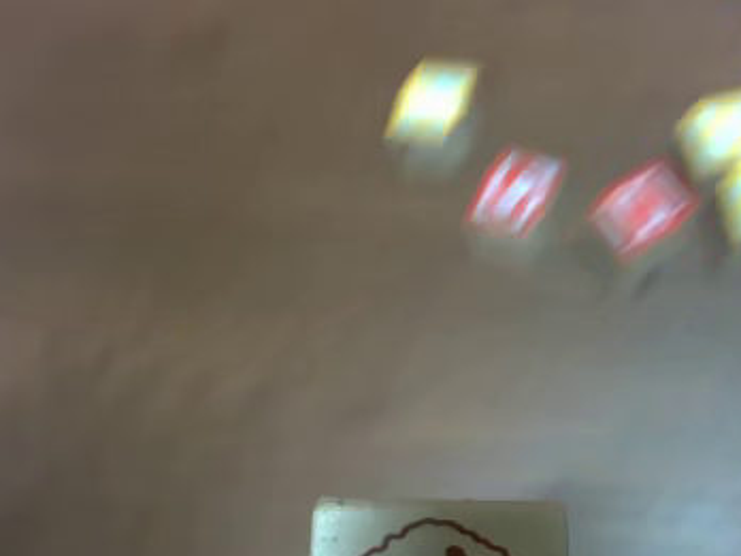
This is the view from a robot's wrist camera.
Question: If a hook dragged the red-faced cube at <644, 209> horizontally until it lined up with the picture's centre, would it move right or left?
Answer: left

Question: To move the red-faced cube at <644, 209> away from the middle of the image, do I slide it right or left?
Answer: right

